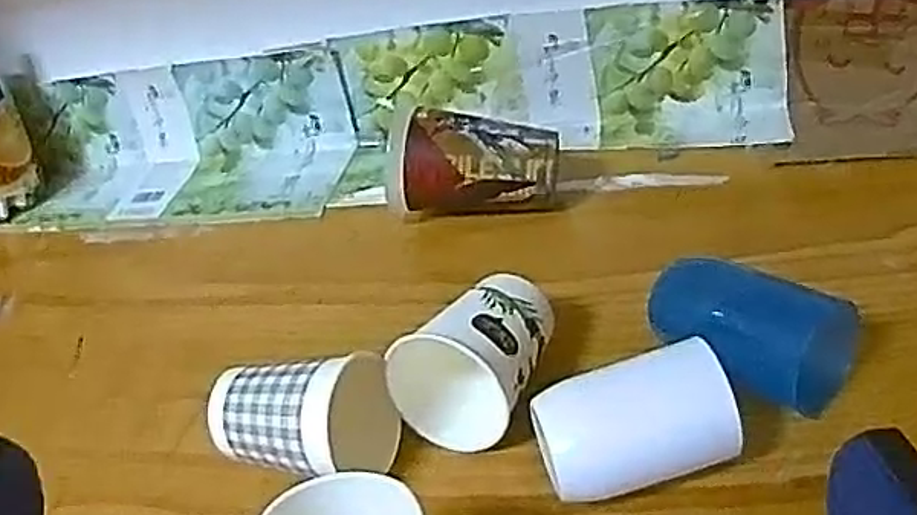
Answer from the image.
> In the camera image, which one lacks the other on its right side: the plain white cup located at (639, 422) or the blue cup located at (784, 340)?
the blue cup
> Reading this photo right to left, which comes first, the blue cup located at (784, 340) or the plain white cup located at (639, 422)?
the blue cup
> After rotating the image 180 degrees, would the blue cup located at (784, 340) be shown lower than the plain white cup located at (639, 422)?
yes
